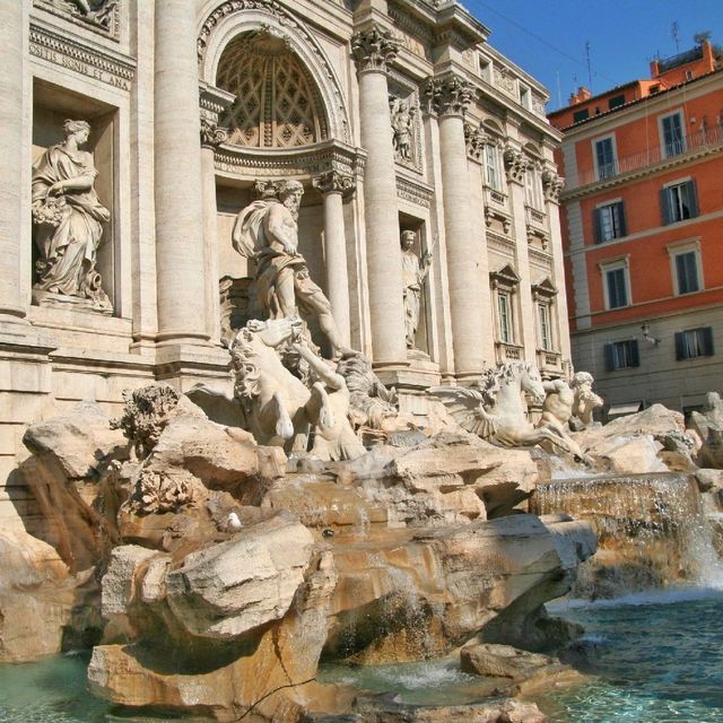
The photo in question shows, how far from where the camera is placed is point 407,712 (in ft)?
17.0

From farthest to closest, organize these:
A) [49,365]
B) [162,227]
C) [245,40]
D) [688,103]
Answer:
[688,103], [245,40], [162,227], [49,365]

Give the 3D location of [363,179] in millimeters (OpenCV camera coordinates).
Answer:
(33, -3587, 17188)

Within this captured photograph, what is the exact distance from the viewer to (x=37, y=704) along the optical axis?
611 cm

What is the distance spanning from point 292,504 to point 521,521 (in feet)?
6.79

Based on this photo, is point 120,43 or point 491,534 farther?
point 120,43

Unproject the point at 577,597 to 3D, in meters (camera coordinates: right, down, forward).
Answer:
(2.30, 2.51, 9.31)

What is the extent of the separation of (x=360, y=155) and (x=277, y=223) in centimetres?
306

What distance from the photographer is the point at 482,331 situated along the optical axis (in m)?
19.8

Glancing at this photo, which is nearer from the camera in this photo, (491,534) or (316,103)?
(491,534)

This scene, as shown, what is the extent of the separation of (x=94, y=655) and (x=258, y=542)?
137cm

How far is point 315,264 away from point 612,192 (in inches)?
676

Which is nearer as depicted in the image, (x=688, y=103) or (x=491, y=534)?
(x=491, y=534)

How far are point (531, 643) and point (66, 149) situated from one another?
367 inches

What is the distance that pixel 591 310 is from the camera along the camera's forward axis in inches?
1232

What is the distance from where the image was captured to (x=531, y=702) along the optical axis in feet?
18.3

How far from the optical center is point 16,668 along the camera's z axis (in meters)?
7.18

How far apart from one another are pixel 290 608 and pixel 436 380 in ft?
41.8

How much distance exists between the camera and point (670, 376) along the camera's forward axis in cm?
2877

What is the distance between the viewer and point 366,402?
1412 centimetres

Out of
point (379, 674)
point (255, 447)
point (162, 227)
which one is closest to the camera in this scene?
point (379, 674)

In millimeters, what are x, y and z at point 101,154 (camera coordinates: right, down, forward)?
(-3845, -3061, 12906)

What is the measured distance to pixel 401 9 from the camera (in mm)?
19078
